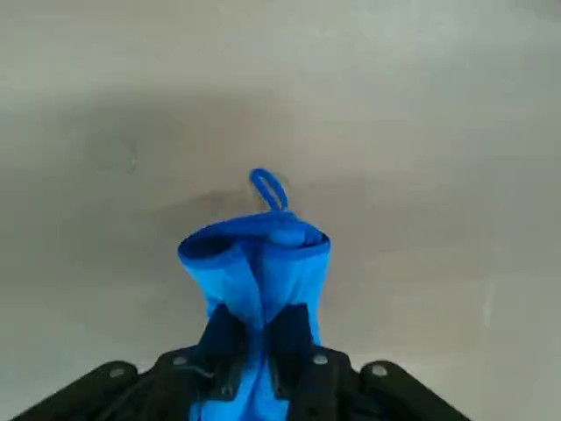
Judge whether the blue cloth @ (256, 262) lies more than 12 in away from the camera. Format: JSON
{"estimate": false}
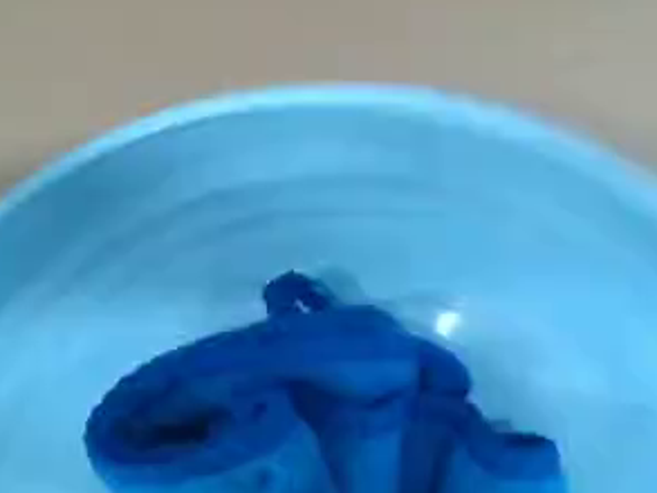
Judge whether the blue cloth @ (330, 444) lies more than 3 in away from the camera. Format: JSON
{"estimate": true}
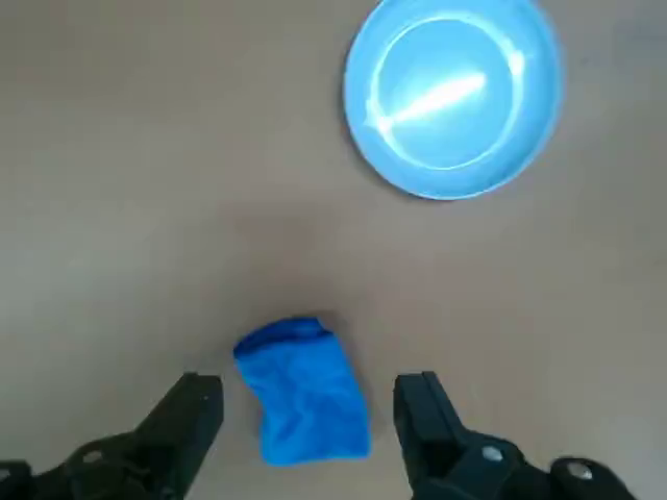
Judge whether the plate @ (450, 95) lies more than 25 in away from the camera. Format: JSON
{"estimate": false}
